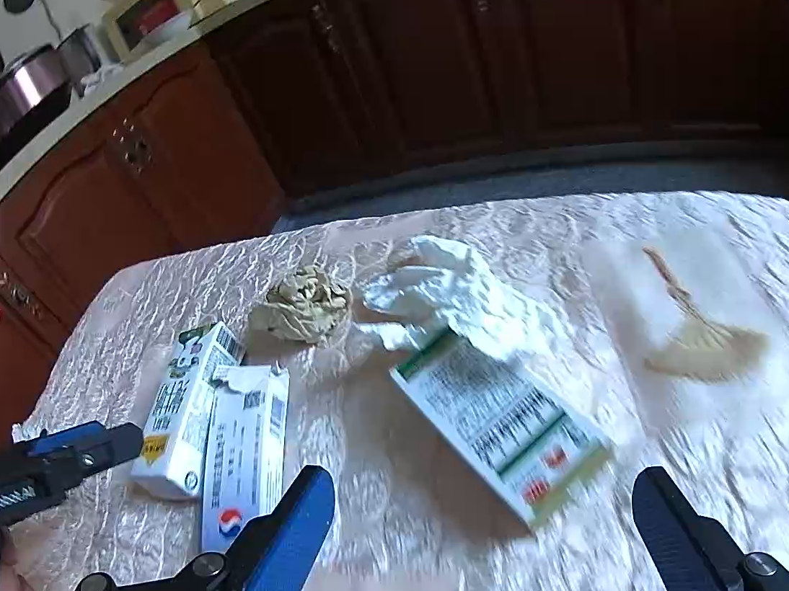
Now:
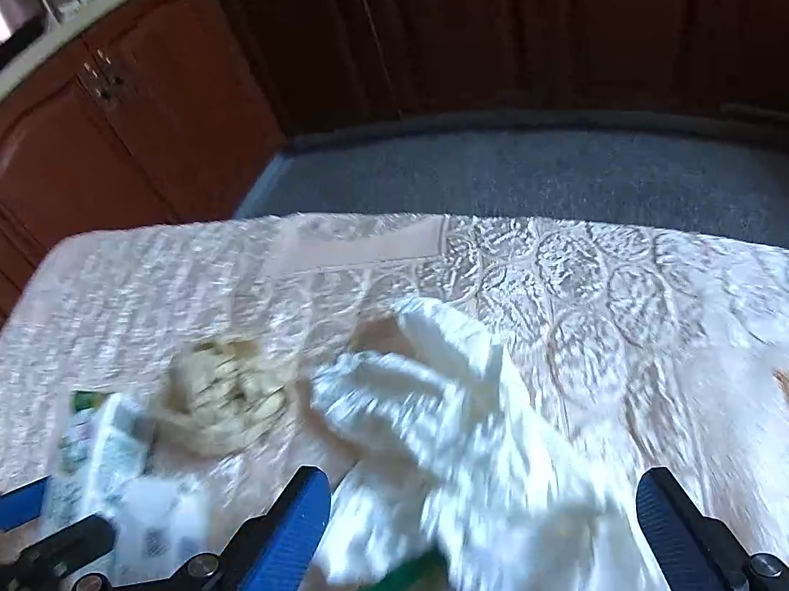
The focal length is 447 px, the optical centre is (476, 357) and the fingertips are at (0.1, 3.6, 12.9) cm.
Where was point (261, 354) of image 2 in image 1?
[330, 281]
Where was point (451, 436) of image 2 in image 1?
[447, 287]
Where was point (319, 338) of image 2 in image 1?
[363, 276]
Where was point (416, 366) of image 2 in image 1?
[426, 267]
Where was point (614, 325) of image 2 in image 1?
[540, 242]
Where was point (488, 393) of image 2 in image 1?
[466, 265]
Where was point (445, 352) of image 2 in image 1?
[441, 255]
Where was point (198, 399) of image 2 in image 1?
[295, 296]
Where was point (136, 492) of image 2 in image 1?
[236, 374]
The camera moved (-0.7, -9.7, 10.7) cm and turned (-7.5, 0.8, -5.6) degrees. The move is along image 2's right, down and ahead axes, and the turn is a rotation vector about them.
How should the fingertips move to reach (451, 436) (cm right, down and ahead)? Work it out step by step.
In image 1: (447, 287)
Lens distortion: small
Without the rotation = (447, 287) rotated by (7.5, -0.8, 5.6) degrees = (450, 223)
Parallax in y = 223 - 436 = -213 px
Pixels from centre = 223 - 357 = -134 px
Depth = (focal length · move down - pixels from centre · move ahead) / parallax = (447 · (-9.7) - (-134) · 10.7) / (-213) = (-4335.9 - (-1433.8)) / (-213) = -2902.1 / (-213) = 13.6 cm
Right of the camera = (x - centre x) · depth / focal length = (451 - 476) · 13.6 / 447 = -0.8 cm
Down from the camera = (y - centre y) · depth / focal length = (436 - 357) · 13.6 / 447 = 2.4 cm
From the fingertips = (right, down, depth) - fingertips = (-0.8, 2.4, 13.6) - (0.1, 3.6, 12.9) = (-0.9, -1.2, 0.7) cm
If I closed now, would that point be between the fingertips? maybe
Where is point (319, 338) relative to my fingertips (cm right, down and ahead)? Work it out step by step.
In image 1: (363, 276)
Lens distortion: small
Without the rotation = (363, 276) rotated by (7.5, -0.8, 5.6) degrees = (364, 202)
Parallax in y = 202 - 338 = -136 px
Pixels from centre = 202 - 357 = -155 px
Depth = (focal length · move down - pixels from centre · move ahead) / parallax = (447 · (-9.7) - (-155) · 10.7) / (-136) = (-4335.9 - (-1658.5)) / (-136) = -2677.4 / (-136) = 19.7 cm
Right of the camera ≈ -7.3 cm
Down from the camera ≈ -0.9 cm
From the fingertips = (right, down, depth) - fingertips = (-7.3, -0.9, 19.7) - (0.1, 3.6, 12.9) = (-7.4, -4.5, 6.8) cm
If I closed now, would that point be between the fingertips? no
